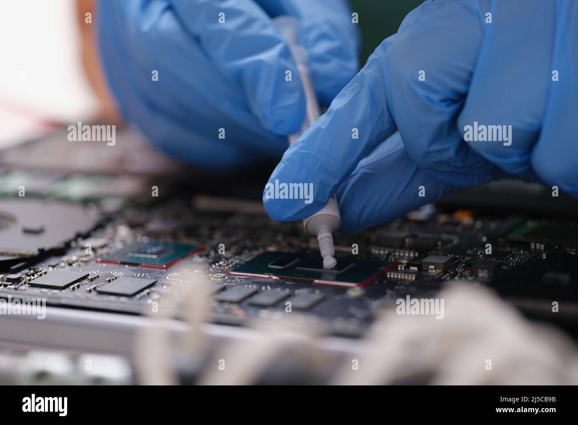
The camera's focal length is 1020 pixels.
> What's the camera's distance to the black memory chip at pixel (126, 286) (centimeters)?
23.7 cm
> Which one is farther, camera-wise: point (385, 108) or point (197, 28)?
Point (197, 28)
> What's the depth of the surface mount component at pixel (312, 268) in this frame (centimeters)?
24.6 cm
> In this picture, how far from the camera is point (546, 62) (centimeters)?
22.6 cm
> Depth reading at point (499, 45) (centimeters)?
22.8 cm
